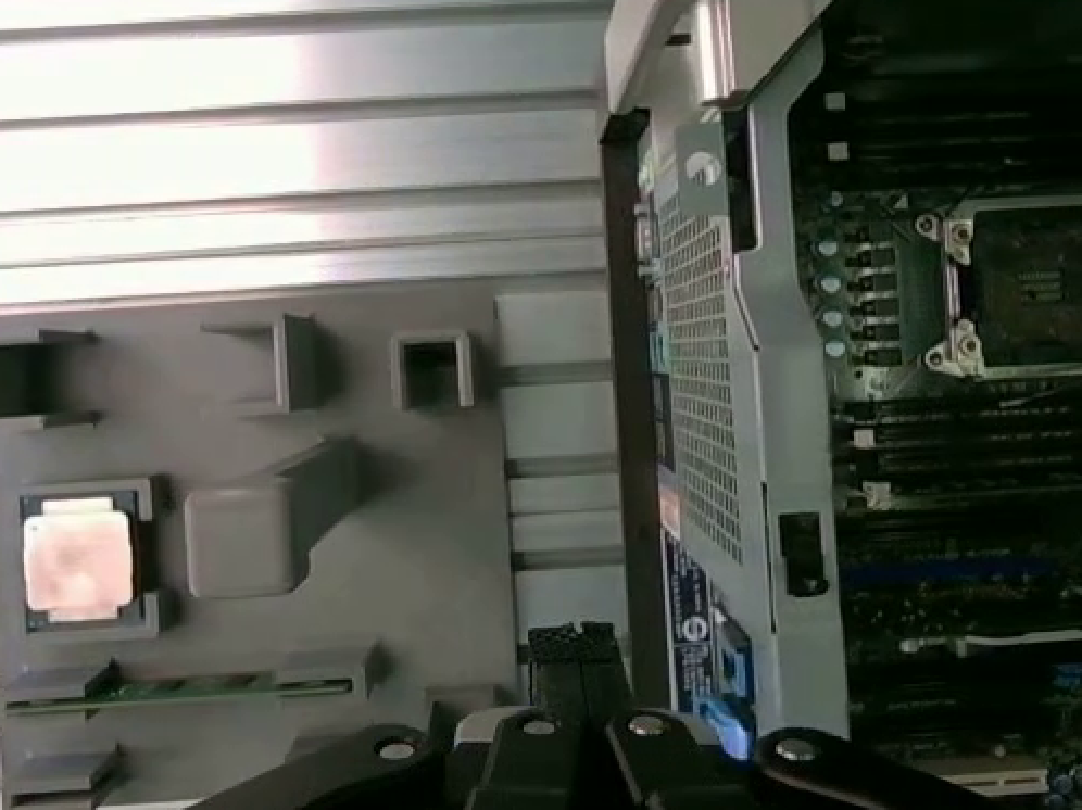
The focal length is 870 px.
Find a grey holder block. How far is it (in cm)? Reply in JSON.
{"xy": [255, 526], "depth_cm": 22.5}
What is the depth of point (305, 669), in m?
0.344
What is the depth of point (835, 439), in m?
0.353
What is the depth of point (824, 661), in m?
0.202
